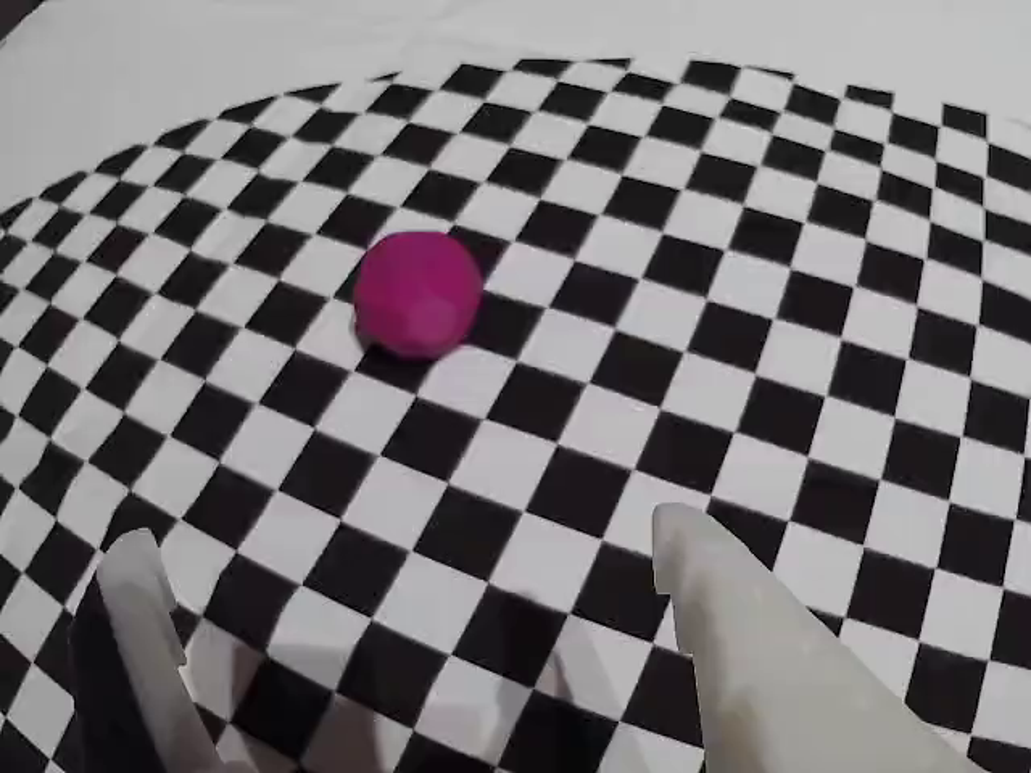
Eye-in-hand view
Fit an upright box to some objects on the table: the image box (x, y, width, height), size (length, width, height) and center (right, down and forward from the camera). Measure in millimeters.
- magenta ball: [354, 232, 129, 127]; [32, 26, 29]; [-24, -20, 229] mm

